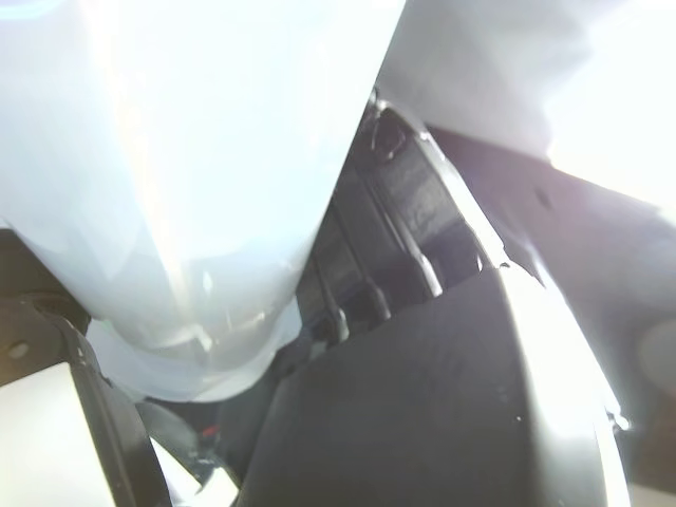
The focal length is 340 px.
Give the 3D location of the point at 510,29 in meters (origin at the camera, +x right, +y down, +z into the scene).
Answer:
(0.154, -0.237, 0.343)

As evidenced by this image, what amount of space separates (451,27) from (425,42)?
1.39 inches

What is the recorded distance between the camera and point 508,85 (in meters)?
0.38

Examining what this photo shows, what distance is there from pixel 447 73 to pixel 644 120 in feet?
0.70

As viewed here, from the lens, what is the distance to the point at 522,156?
0.42 metres

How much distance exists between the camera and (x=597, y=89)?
34.1 centimetres

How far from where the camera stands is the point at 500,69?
0.37 metres

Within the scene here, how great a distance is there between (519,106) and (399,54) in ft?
0.52

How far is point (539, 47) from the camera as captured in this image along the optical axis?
0.34m

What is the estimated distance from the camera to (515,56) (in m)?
0.36

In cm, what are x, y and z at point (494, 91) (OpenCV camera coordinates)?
(15.7, -19.7, 39.2)

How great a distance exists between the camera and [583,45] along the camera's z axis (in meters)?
0.32

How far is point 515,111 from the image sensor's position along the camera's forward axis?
39.5 centimetres

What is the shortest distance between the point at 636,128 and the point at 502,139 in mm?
133

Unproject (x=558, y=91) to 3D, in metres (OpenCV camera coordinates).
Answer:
(0.212, -0.181, 0.359)

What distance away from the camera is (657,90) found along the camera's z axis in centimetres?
32.1

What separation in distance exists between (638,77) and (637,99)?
21 millimetres
